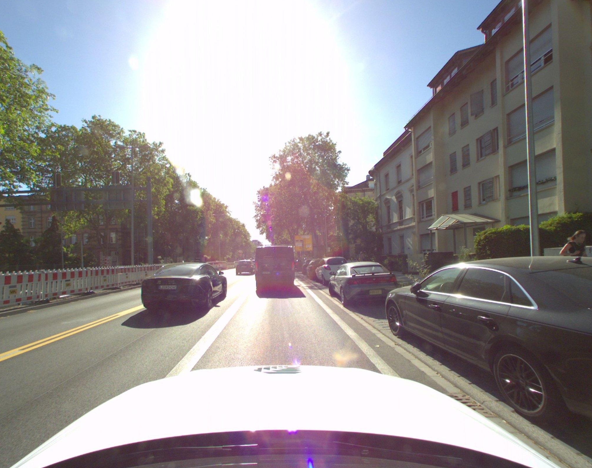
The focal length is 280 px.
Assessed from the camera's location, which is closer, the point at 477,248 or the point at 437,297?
the point at 437,297

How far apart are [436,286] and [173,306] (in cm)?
607

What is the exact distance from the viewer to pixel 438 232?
22923 millimetres

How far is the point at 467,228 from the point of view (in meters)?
17.8

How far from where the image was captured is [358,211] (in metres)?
37.2

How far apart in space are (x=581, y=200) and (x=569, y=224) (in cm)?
173

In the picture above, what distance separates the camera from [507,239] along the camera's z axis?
12196 mm

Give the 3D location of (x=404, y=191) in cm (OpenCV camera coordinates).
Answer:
(1102, -418, 3083)

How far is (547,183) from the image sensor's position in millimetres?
14568

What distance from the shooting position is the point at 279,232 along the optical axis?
177 feet

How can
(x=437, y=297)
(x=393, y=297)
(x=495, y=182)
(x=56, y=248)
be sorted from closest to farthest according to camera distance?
(x=437, y=297), (x=393, y=297), (x=495, y=182), (x=56, y=248)

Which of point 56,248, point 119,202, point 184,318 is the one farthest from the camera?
point 56,248

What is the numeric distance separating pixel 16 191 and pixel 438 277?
2405 centimetres

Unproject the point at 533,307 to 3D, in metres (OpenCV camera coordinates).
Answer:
(2.13, 0.66, 2.71)

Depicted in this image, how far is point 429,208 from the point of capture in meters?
26.2

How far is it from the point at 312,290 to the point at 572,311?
36.2ft

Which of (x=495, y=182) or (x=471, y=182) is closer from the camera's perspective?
(x=495, y=182)

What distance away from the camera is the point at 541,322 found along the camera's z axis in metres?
2.59

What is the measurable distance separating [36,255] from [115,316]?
3425 cm

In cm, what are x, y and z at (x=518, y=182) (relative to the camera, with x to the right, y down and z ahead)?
(1156, -256, 1616)

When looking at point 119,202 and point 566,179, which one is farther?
point 119,202

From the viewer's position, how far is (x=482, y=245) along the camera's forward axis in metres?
12.9

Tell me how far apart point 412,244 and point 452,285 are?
26.8 m
